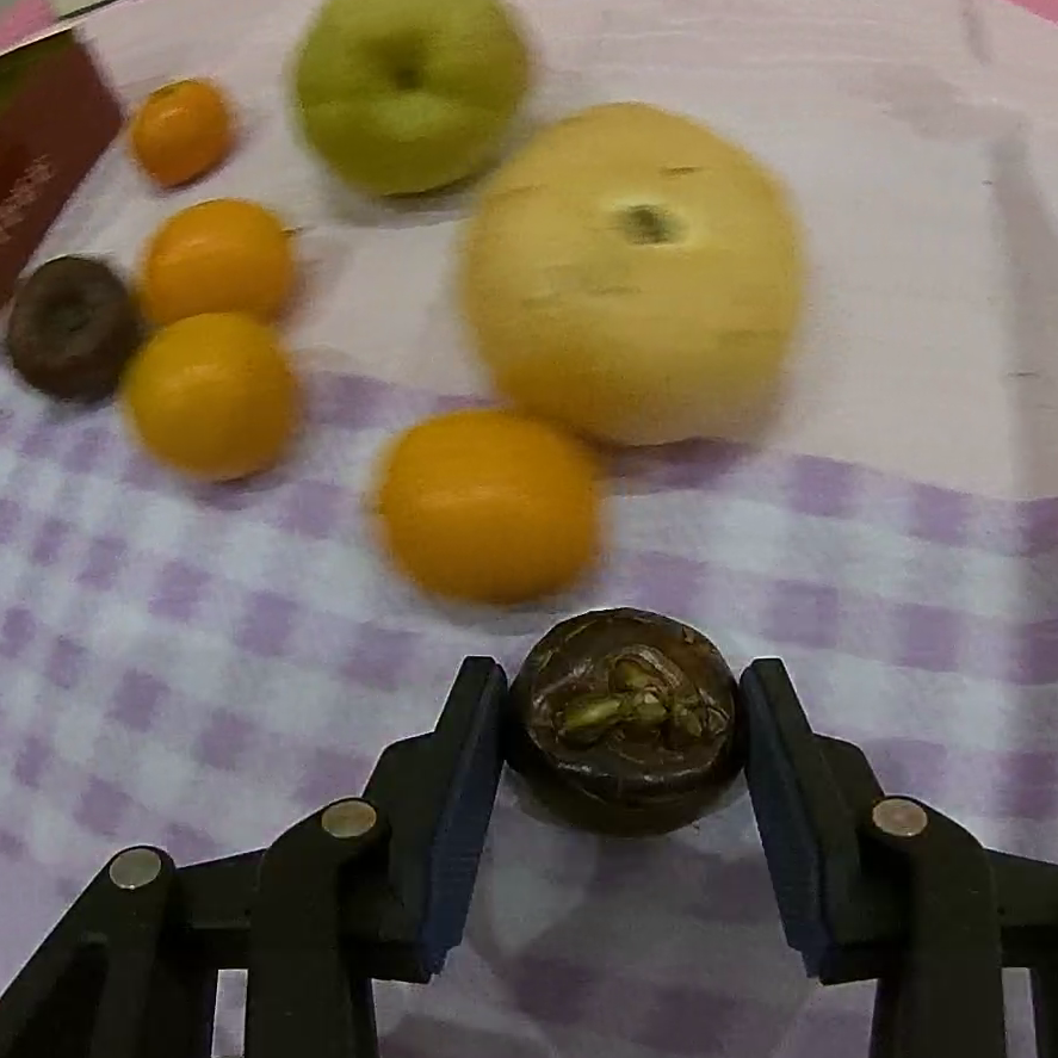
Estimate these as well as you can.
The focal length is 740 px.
vertically in the picture, does the dark brown mangosteen go down or up to reach the yellow pear?
up
Relative to the photo, should the green apple be pushed down or up so it arrives at the dark brown mangosteen?
down
In this wrist-camera image, is the green apple farther from the camera than the dark brown mangosteen or closer to it?
farther
Can you tell me if the dark brown mangosteen is right or left of the green apple in this shot?
right
Taking the green apple as the fixed target, in which direction, right or left, must the yellow pear travel within the frame?
left
Does the width of the yellow pear exceed 1.2 inches? True or false?
true
